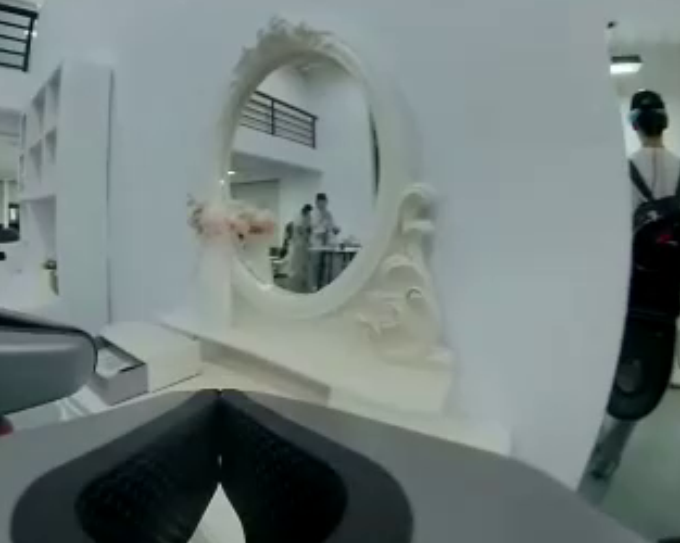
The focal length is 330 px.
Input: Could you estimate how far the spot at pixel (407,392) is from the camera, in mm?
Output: 558 mm from the camera.
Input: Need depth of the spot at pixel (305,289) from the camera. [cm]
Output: Estimated at 79.9 cm.
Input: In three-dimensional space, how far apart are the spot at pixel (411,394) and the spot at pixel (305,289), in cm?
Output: ~35.4 cm
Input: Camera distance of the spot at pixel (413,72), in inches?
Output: I'd say 23.0 in.
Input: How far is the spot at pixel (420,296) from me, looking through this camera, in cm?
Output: 62.0 cm or so.
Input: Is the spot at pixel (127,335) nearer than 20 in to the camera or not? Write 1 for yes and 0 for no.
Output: 0
